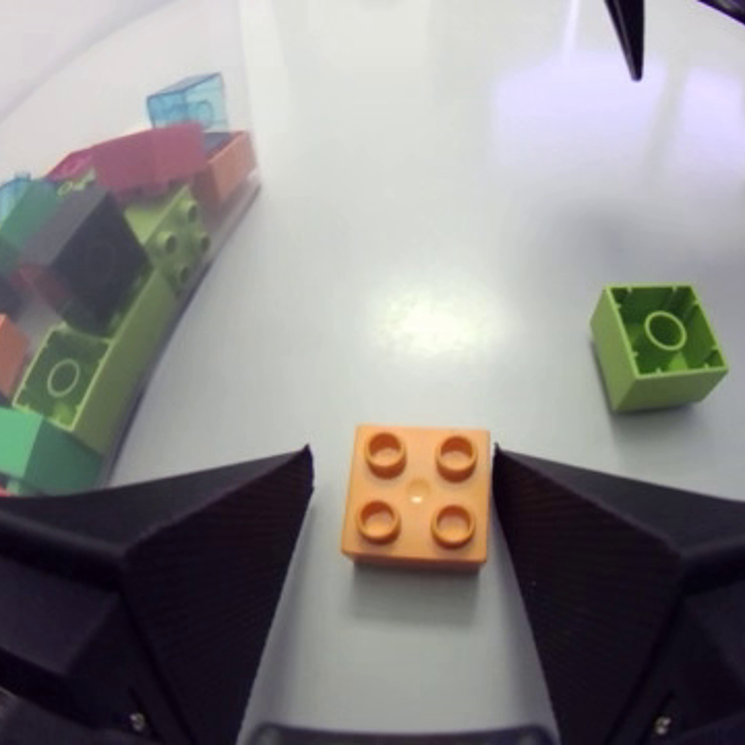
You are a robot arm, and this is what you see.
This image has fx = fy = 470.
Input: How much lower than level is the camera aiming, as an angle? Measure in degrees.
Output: 58 degrees
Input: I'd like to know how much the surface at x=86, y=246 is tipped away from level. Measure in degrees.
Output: 85 degrees
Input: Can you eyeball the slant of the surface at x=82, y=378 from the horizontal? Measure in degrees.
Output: 88 degrees
